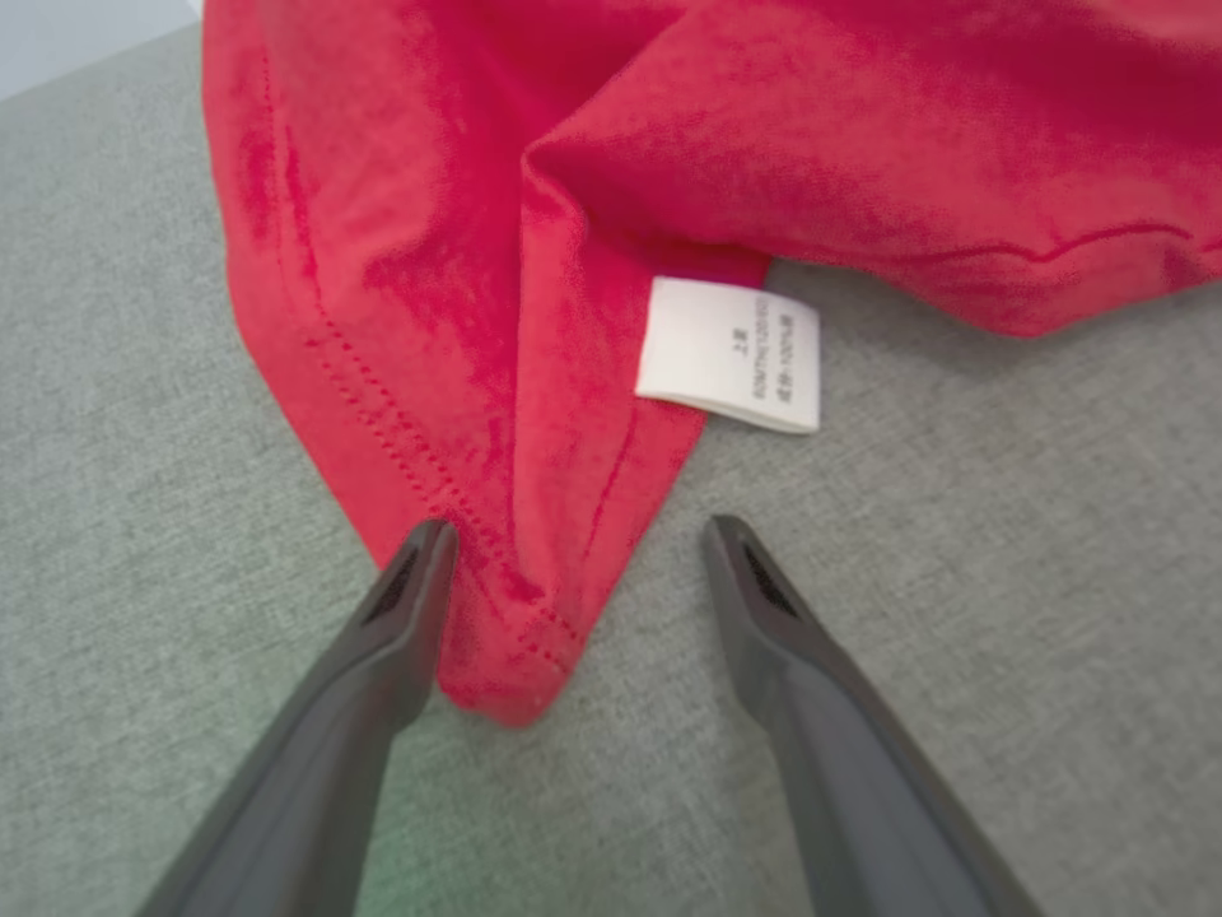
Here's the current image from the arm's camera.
(1) From the middle of the image, which direction, left or right, should a sideways sweep go so that it reaches the border having never met the red garment at pixel (1049, 157)?
Solution: Left.
(2) If this photo were rotated 180 degrees, would the red garment at pixel (1049, 157) end up left of centre?
Solution: Yes.
